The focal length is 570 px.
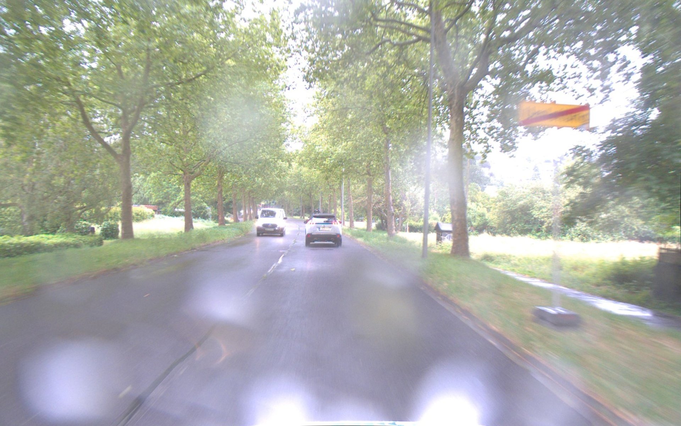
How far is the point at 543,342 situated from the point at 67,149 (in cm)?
3360

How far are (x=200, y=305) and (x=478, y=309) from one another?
4524 mm

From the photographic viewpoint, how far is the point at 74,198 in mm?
39375

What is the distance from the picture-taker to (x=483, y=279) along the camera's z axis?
12.4 meters

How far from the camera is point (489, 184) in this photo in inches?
316

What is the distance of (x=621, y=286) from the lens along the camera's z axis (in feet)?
80.6

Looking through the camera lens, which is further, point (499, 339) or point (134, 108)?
point (134, 108)

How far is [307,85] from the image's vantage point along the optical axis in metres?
24.8

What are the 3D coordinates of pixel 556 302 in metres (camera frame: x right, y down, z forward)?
(3.49, 1.47, 9.50)

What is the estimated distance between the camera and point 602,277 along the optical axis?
84.2ft

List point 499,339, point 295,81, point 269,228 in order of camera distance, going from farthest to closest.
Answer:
1. point 269,228
2. point 295,81
3. point 499,339

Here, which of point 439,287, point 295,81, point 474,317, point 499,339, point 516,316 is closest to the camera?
point 499,339

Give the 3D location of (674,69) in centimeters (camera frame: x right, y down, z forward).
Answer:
(416, -169, 726)

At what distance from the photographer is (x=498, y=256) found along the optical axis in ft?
113

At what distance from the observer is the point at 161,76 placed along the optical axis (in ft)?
80.5

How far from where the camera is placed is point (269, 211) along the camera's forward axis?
4214cm

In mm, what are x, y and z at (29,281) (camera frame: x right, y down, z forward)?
(-5776, 1252, 10468)

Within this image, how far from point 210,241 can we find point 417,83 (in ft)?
41.2

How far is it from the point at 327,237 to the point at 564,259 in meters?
13.1

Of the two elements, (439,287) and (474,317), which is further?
(439,287)

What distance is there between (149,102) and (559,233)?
187ft

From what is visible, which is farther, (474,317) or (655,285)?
(655,285)

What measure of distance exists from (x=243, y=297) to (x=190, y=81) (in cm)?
1852
